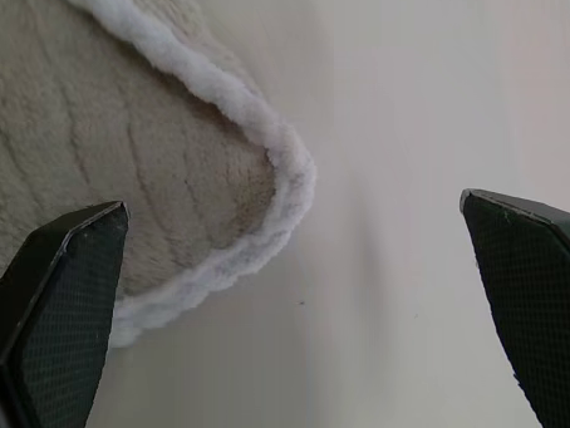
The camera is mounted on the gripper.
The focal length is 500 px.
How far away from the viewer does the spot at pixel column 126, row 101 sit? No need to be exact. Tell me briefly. 4 inches.
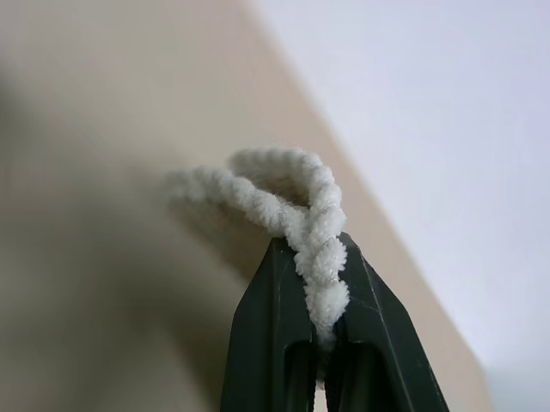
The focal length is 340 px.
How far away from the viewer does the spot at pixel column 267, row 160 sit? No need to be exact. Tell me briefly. 4 inches.
